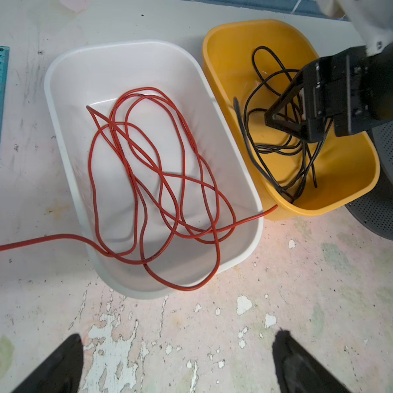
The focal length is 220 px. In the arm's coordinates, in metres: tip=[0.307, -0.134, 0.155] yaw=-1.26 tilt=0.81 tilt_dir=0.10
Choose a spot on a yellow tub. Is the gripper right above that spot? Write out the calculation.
Yellow tub: pixel (348, 171)
Going straight down, the gripper lands at: (144, 313)
Gap right in the image ≈ 0.250 m
Gap up in the image ≈ 0.155 m
Image right, in the arm's axes = (cos(yaw), sin(yaw)) = (cos(-1.26), sin(-1.26)) = (0.306, -0.952)
Image up, in the arm's axes = (-sin(yaw), cos(yaw)) = (0.952, 0.306)
Move = gap right · image right + gap up · image up = 0.250 · (0.306, -0.952) + 0.155 · (0.952, 0.306) = (0.224, -0.191) m
Goal = tip + move = (0.307, -0.134) + (0.224, -0.191) = (0.531, -0.325) m
Distance to move = √(0.224² + (-0.191)²) = 0.294 m
Lined up (within 0.02 m)? 0.294 ≥ 0.02, so no
